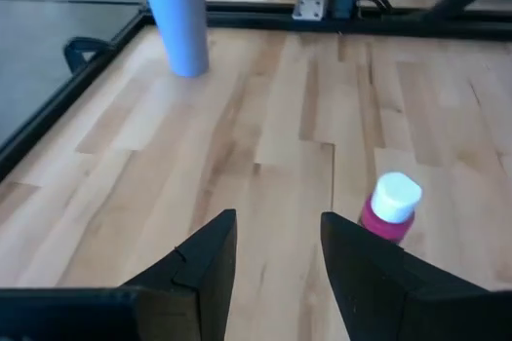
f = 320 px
Prompt: how far away is the pink paint bottle from the gripper's fingertips in x, y and z? use centimetres and camera axes x right, y down, z forward, measuring from the fingertips.
Response: (7.8, 1.1, 9.3)

